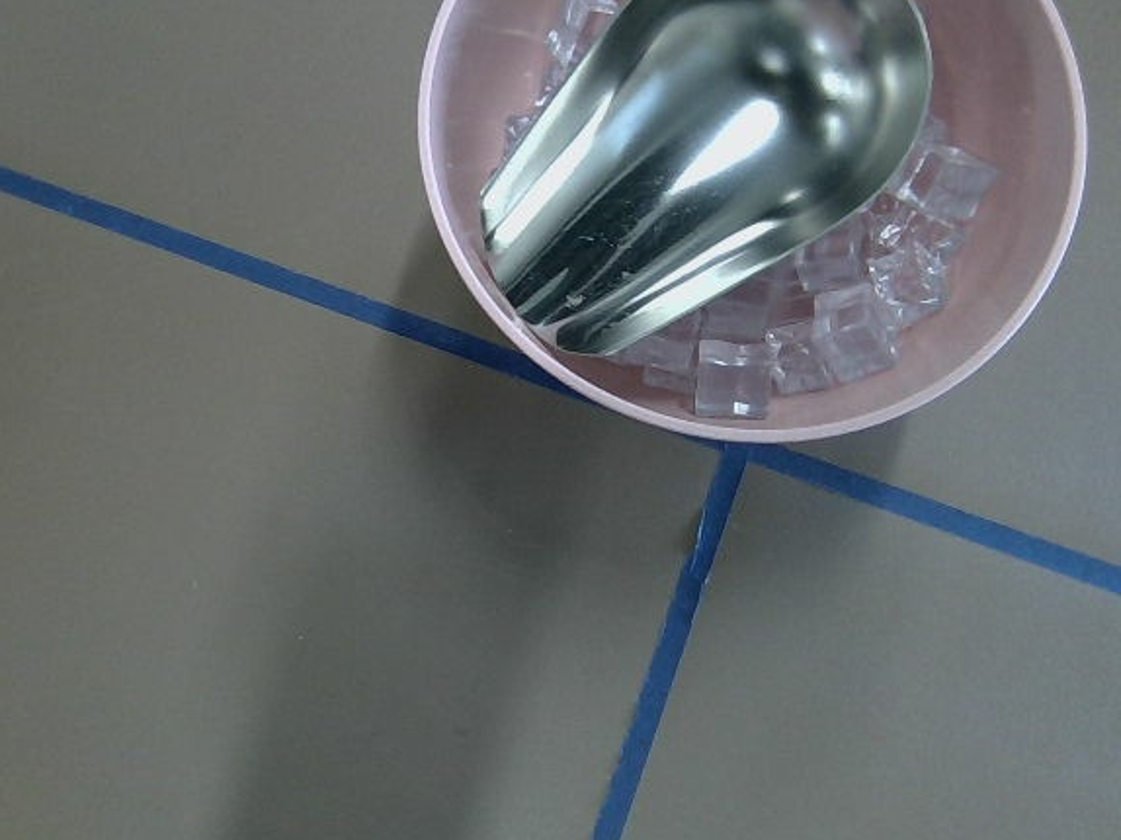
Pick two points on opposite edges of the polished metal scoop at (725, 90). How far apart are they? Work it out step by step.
Actual size ≈ 9.6 cm
Opposite edges: (629, 5), (858, 208)
Size in the image = √((858 − 629)² + (208 − 5)²) = 306 px
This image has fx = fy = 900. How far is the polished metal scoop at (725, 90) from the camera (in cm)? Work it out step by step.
Distance = focal length × actual size ÷ size in the image = 900 × 9.6 ÷ 306 = 28.2 cm
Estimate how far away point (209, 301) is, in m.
0.37
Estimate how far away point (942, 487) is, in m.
0.35
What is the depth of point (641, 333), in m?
0.29
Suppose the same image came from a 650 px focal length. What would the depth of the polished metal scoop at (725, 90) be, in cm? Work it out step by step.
Distance = focal length × actual size ÷ size in the image = 650 × 9.6 ÷ 306 = 20.4 cm
